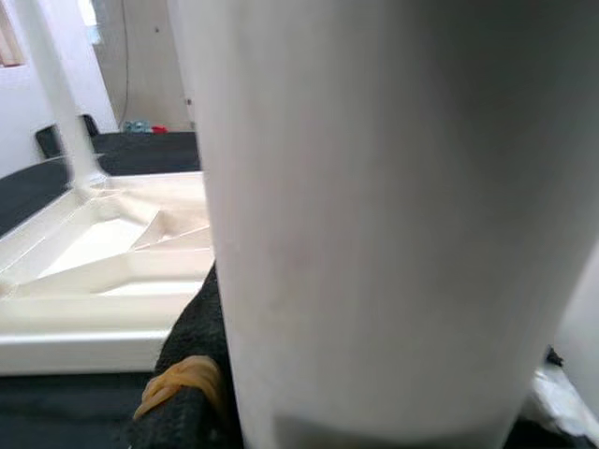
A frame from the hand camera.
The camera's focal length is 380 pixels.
<question>What's the range from the camera to the surface at (339, 161)? Use mm. Just the number.</question>
<answer>51</answer>
<question>What's the range from the camera to the surface at (150, 281)? Use mm. Just the number.</question>
<answer>347</answer>
<question>What's the range from the camera to the surface at (351, 228)? Use mm. Just the number.</question>
<answer>52</answer>
